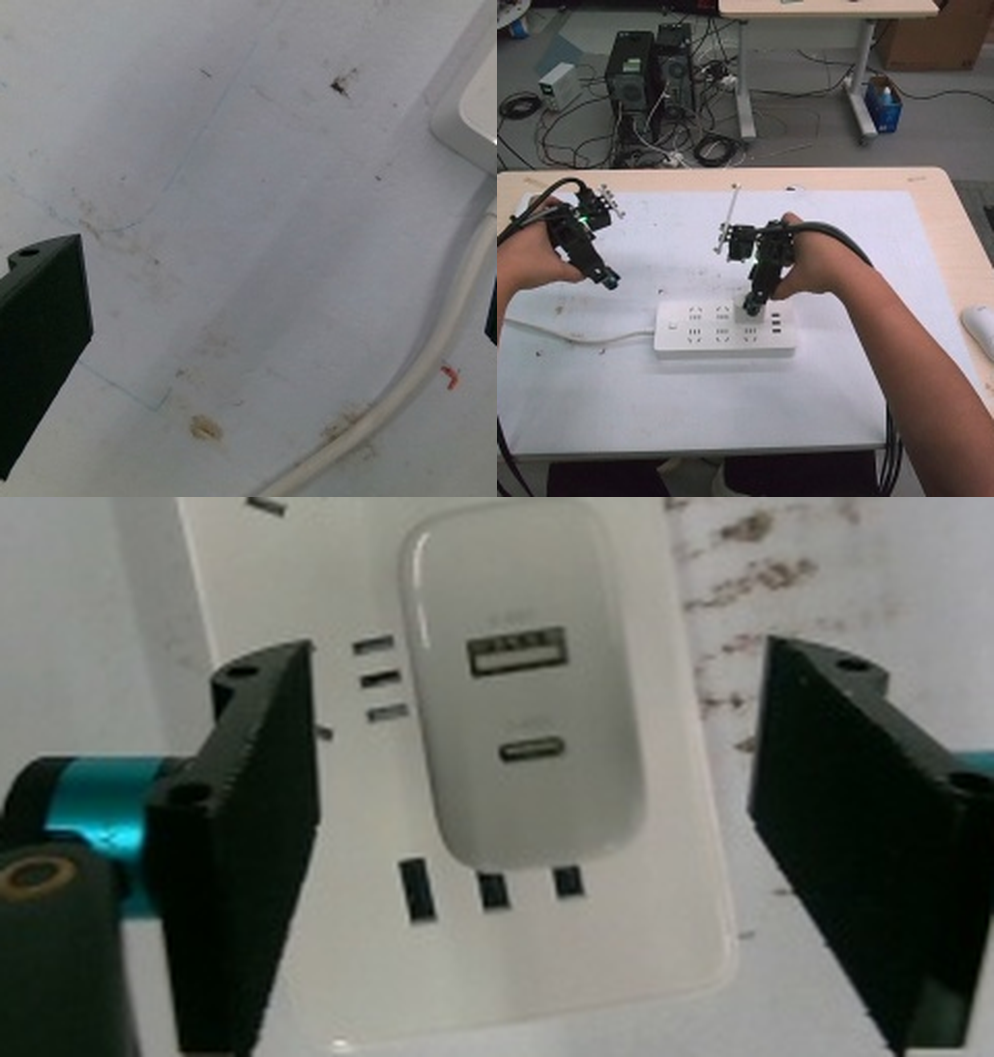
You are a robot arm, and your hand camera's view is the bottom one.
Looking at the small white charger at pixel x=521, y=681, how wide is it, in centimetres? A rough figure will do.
About 4 centimetres.

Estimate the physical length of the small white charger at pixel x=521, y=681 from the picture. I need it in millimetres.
About 68 millimetres.

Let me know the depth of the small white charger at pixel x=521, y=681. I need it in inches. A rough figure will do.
About 6 inches.

